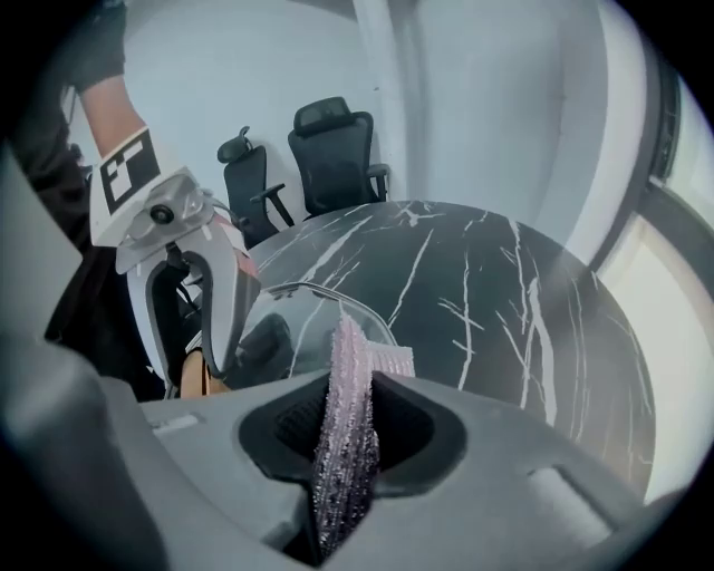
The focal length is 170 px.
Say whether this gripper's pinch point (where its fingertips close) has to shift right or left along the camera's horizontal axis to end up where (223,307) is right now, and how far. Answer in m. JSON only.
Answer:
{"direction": "left", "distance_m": 0.087}

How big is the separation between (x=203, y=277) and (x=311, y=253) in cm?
20.5

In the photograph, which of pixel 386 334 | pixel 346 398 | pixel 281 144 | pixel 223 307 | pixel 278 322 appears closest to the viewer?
pixel 346 398

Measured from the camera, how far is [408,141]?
0.562 m

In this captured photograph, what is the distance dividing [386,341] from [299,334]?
3.85 inches

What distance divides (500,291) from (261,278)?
1.175ft

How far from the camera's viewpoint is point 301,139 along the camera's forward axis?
76.7 cm

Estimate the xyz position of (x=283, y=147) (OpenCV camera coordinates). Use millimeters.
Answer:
(-481, -877, 837)

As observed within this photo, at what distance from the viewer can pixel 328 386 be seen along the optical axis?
3.27 inches

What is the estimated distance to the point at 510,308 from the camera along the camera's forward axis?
154 mm

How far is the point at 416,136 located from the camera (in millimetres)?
599

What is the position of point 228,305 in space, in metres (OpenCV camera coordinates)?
(-0.091, 0.014, 0.099)

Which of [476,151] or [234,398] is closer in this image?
[234,398]

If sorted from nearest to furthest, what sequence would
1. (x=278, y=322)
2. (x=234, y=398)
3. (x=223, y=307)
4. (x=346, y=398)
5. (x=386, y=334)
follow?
(x=234, y=398) → (x=346, y=398) → (x=223, y=307) → (x=386, y=334) → (x=278, y=322)

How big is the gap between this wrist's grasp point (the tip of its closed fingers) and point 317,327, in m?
0.088

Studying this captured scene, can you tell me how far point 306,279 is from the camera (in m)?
0.245

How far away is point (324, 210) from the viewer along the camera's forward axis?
1.048 metres

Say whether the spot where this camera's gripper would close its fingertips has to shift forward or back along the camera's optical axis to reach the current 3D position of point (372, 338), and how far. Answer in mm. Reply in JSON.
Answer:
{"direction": "forward", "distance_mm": 57}

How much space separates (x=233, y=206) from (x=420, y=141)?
3.994 ft

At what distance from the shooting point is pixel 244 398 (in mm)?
53

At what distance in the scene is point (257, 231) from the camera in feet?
3.204

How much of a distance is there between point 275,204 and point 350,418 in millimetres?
1019

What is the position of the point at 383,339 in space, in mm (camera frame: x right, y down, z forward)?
(24, 54, 161)

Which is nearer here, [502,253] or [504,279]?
[504,279]

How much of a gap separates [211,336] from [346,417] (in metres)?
0.103

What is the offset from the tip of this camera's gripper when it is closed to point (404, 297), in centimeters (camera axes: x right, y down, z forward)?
(6.0, -3.9, 8.6)

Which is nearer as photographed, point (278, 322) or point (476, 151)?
point (278, 322)
